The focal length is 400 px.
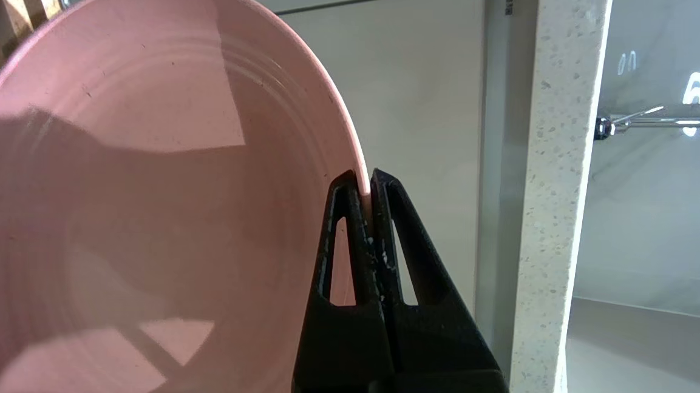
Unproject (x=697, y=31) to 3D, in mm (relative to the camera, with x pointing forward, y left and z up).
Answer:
(654, -564, 267)

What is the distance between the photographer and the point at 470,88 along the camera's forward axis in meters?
0.309

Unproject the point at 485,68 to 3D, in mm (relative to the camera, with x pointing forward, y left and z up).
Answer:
(300, -102, 97)

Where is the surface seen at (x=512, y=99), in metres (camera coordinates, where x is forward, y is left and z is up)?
(0.299, -0.122, 0.073)

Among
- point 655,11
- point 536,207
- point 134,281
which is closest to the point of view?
point 134,281

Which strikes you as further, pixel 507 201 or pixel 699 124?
pixel 699 124

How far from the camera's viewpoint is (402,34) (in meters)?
0.314

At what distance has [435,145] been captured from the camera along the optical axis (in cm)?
33.5

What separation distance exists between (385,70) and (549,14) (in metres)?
0.125

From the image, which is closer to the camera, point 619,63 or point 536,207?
point 536,207

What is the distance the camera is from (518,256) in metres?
0.329

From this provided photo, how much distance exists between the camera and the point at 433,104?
1.063 ft

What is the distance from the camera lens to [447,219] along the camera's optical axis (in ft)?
1.161

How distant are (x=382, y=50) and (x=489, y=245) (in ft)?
0.626

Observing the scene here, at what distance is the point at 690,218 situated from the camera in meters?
0.739

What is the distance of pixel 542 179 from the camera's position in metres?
0.292

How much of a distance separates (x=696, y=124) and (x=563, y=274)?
0.590 m

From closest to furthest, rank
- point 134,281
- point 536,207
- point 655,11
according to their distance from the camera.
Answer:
point 134,281 → point 536,207 → point 655,11

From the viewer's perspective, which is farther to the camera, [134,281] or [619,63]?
[619,63]

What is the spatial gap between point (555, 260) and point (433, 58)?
18.4 centimetres

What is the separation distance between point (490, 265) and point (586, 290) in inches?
26.92

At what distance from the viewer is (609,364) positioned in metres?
0.729

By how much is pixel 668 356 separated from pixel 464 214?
66.9cm
